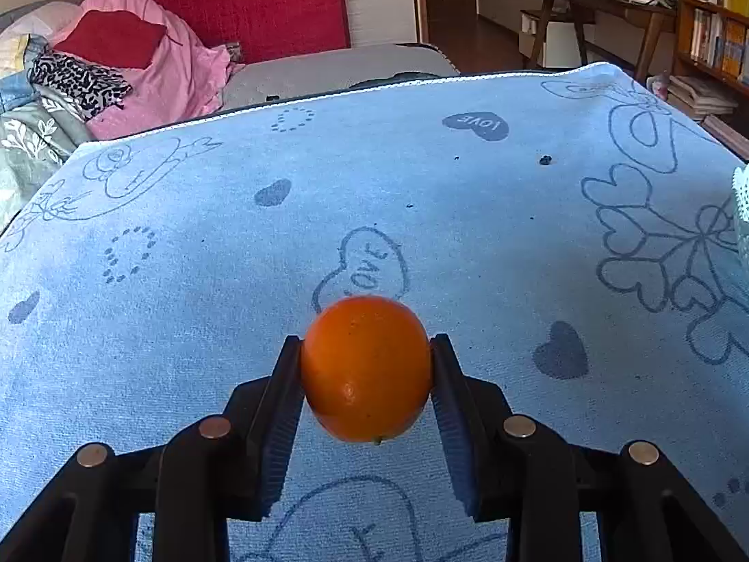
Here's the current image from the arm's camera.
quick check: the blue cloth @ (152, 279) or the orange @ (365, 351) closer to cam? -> The orange is in front.
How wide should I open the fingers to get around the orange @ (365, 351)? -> Close to 3.3cm.
